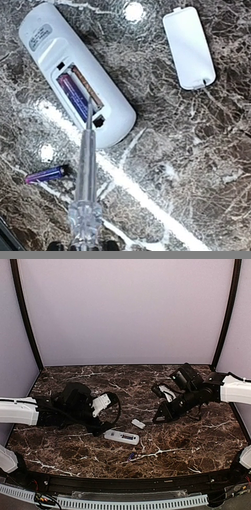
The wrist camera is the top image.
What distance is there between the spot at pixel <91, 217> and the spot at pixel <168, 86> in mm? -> about 144 millimeters
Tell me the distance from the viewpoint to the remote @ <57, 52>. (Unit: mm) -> about 229 millimeters
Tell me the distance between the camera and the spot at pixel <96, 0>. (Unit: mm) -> about 236 millimeters
